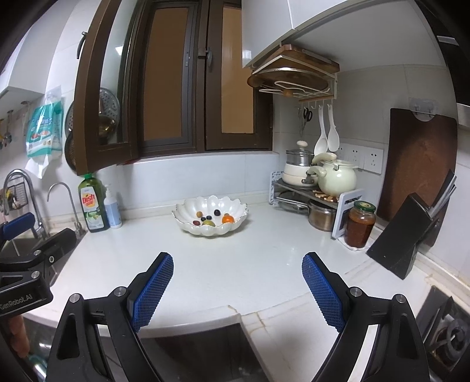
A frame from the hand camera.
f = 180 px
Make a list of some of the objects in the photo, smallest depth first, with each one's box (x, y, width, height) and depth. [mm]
brown cutting board: [256, 44, 84, 33]; 391 mm
glass jar: [344, 201, 32, 47]; 476 mm
green dish soap bottle: [78, 173, 32, 59]; 538 mm
white ladle: [327, 104, 13, 48]; 600 mm
stainless steel saucepan: [276, 191, 61, 41]; 621 mm
white ladle: [314, 105, 14, 50]; 662 mm
orange fruit: [222, 215, 12, 9]; 664 mm
white scalloped bowl: [172, 195, 76, 42]; 711 mm

